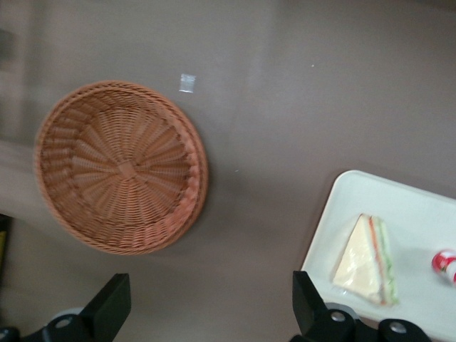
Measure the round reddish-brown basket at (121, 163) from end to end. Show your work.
True size: about 29.3 cm
Edge pixels: (57, 103), (184, 231)
Size in the image = sqrt((184 - 57)^2 + (231 - 103)^2) = 180 px
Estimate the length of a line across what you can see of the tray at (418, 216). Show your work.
True size: about 27.0 cm
Edge pixels: (373, 319), (413, 187)
Size in the image = sqrt((413 - 373)^2 + (319 - 187)^2) = 138 px
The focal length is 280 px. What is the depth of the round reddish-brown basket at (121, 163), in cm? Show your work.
Depth = focal length * true size / size in the image = 280 * 29.3 / 180 = 45.6 cm
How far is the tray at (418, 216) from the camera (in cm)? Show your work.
Depth = focal length * true size / size in the image = 280 * 27.0 / 138 = 54.8 cm
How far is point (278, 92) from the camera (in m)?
0.48
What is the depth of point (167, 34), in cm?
47.0
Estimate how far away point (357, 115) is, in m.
0.48
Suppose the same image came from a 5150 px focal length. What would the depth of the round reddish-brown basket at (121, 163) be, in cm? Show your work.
Depth = focal length * true size / size in the image = 5150 * 29.3 / 180 = 838.3 cm
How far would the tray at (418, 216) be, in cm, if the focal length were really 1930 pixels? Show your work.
Depth = focal length * true size / size in the image = 1930 * 27.0 / 138 = 377.6 cm
